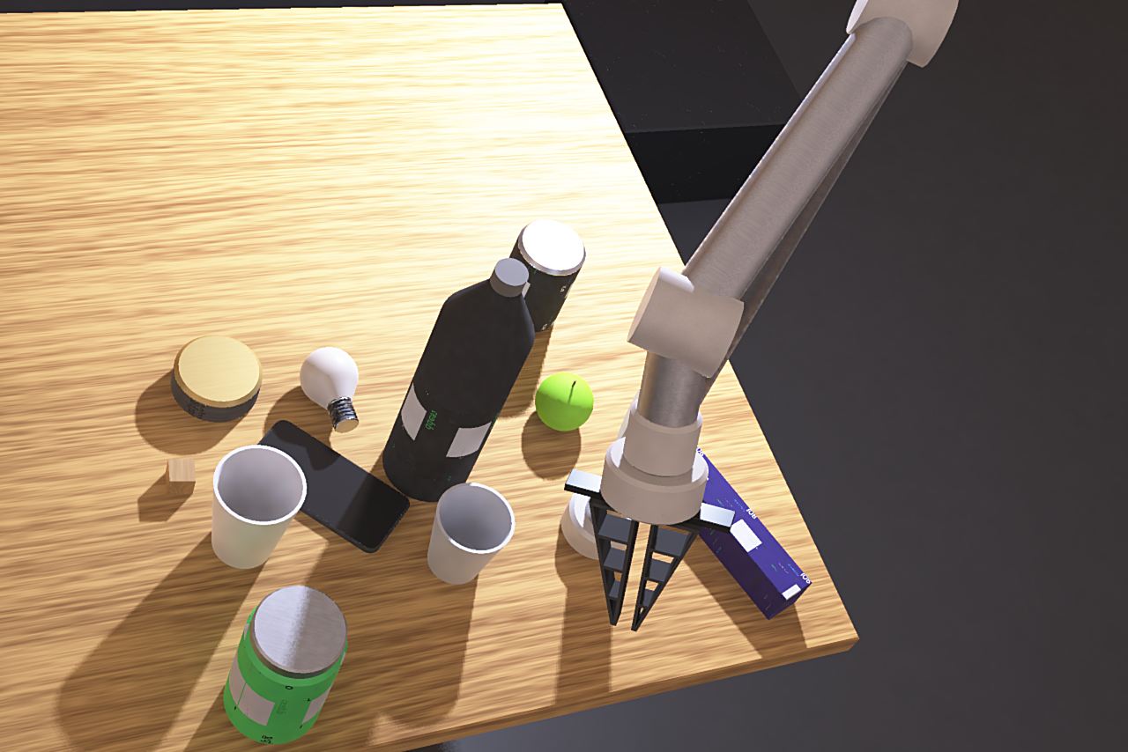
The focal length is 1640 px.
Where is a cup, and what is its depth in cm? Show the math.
Pixel: (470, 527)
Opposite edges: (430, 566), (498, 493)
Apparent size = sqrt((498 - 430)**2 + (566 - 493)**2) = 100 px
Real size ~ 9.5 cm
Distance from the camera = focal length * real size / apparent size = 1640 * 9.5 / 100 = 155.8 cm
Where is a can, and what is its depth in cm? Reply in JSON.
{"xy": [548, 268], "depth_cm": 168.7}
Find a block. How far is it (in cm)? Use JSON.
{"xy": [180, 476], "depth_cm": 151.6}
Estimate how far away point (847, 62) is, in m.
1.152
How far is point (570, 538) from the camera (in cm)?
162.3
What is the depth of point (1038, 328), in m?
3.404
